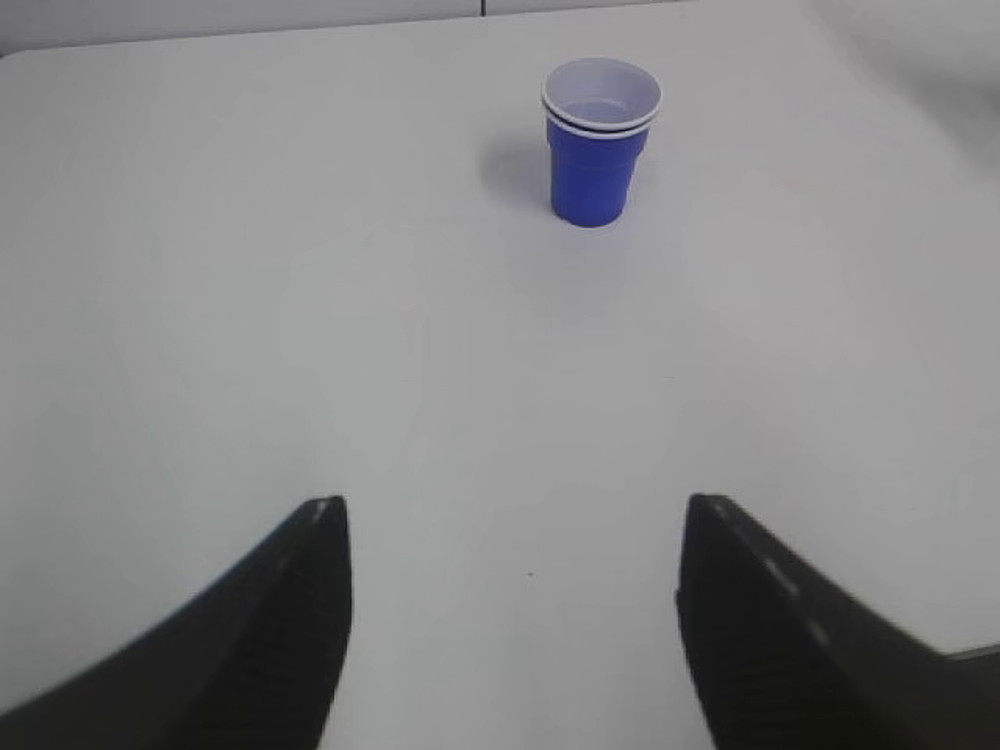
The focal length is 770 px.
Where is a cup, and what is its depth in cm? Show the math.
Position in the image: (602, 102)
Edges: (559, 215), (614, 59)
Size in the image = √((614 − 559)² + (215 − 59)²) = 165 px
Physical size ≈ 9.9 cm
Depth = focal length × physical size ÷ size in the image = 770 × 9.9 ÷ 165 = 46.2 cm
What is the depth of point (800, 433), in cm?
39.7
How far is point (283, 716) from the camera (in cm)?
8.8
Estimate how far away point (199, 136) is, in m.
0.541
